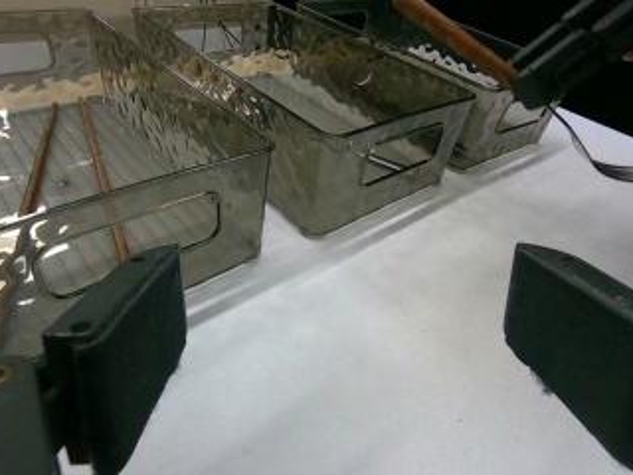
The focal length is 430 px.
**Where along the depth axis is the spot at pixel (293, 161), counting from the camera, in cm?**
roughly 26.5 cm

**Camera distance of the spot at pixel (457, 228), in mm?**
roughly 319 mm

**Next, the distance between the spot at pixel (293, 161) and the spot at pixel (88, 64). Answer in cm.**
roughly 23.8 cm

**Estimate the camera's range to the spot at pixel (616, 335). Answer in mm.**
roughly 70 mm

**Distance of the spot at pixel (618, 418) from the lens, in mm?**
roughly 71 mm

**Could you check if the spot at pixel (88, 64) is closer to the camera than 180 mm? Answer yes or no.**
no

